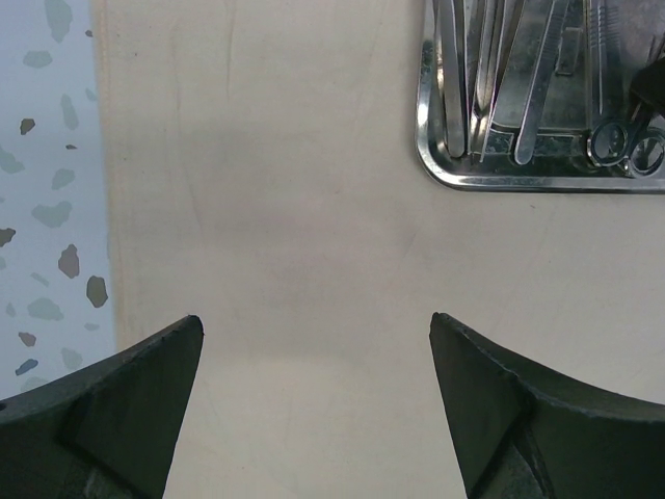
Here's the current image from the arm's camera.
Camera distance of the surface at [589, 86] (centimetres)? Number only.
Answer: 24.5
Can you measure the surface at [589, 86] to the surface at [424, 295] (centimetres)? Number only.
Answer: 16.4
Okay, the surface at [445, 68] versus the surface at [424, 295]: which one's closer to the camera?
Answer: surface at [445, 68]
